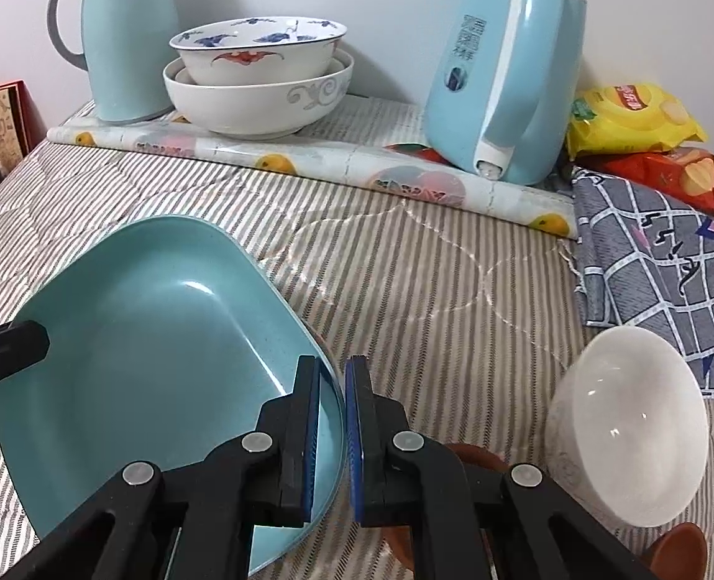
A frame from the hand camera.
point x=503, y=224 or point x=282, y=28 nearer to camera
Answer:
point x=503, y=224
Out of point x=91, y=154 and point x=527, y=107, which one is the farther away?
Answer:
point x=91, y=154
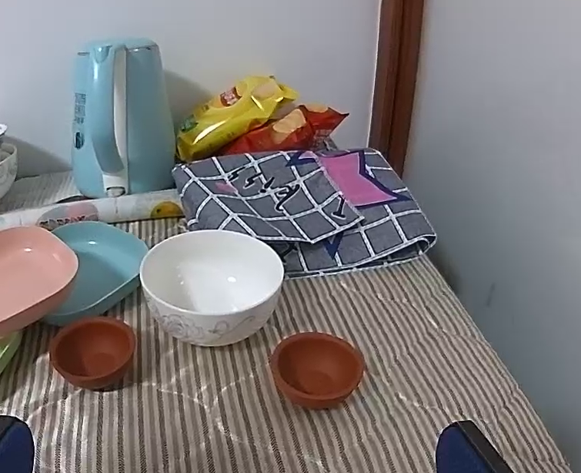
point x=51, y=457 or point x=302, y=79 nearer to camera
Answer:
point x=51, y=457
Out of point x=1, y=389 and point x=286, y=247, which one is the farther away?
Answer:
point x=286, y=247
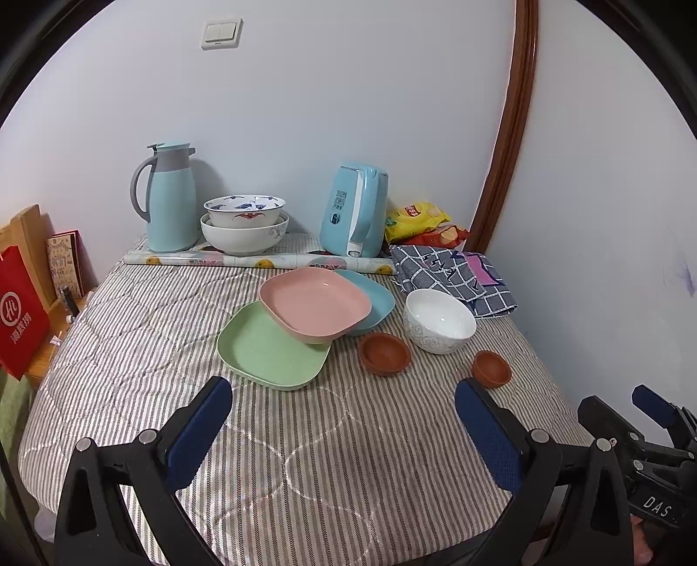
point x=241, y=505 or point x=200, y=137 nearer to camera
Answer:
point x=241, y=505
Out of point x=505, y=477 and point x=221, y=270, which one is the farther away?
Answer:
point x=221, y=270
